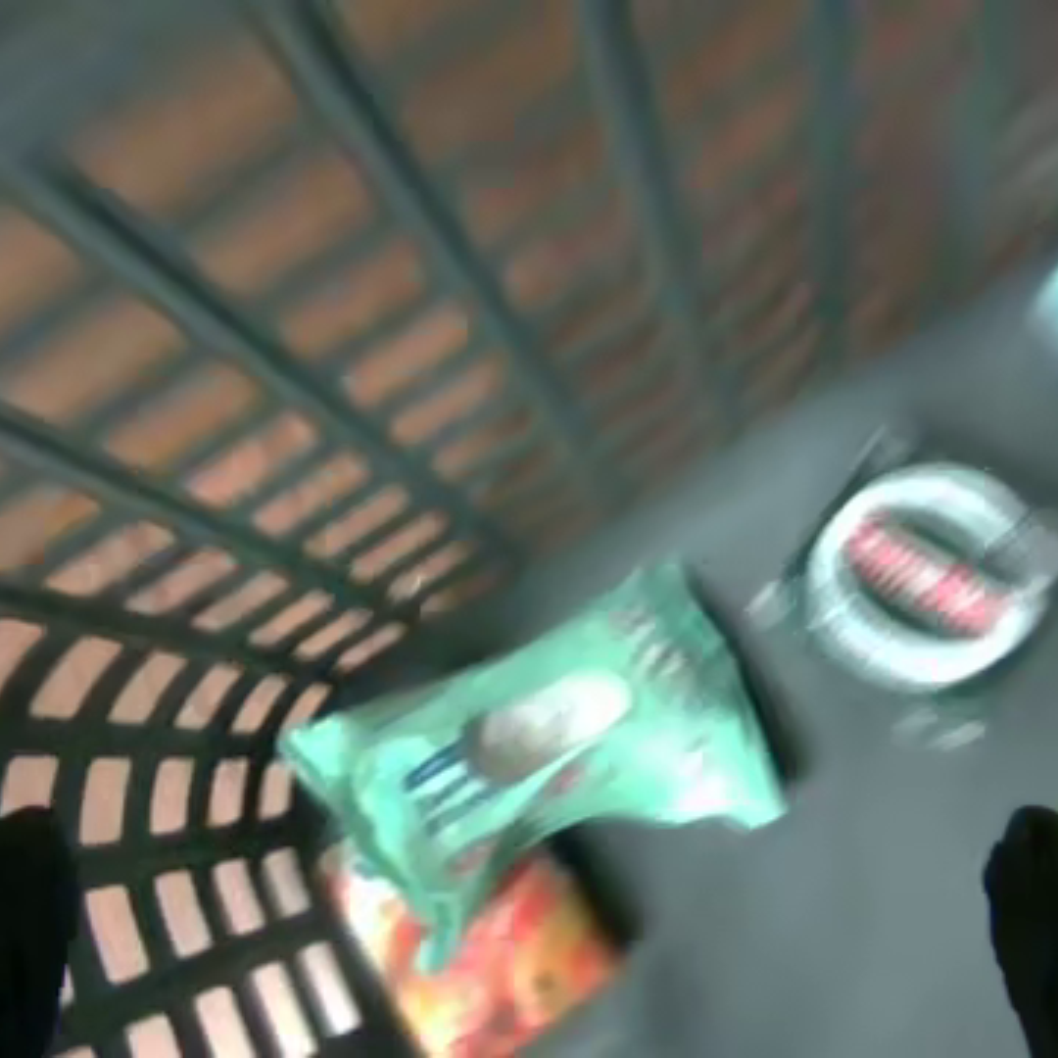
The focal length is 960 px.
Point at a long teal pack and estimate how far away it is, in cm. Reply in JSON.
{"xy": [589, 730], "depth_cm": 25.2}
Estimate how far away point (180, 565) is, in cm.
20.0
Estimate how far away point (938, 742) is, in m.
0.266
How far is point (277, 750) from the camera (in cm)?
28.8
